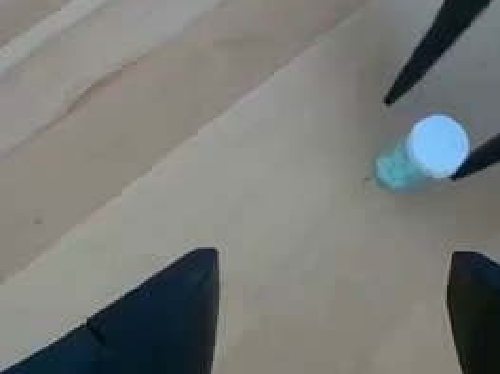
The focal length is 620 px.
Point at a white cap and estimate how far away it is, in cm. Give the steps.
Position in the image: (436, 145)
Endpoints: (414, 129), (463, 162)
Apparent size = sqrt((463 - 414)^2 + (162 - 129)^2) = 59 px
Real size ≈ 2.6 cm
Distance = focal length * real size / apparent size = 620 * 2.6 / 59 = 27.3 cm
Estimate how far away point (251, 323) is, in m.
0.305
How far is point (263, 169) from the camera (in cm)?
32.0
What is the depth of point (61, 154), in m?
0.305
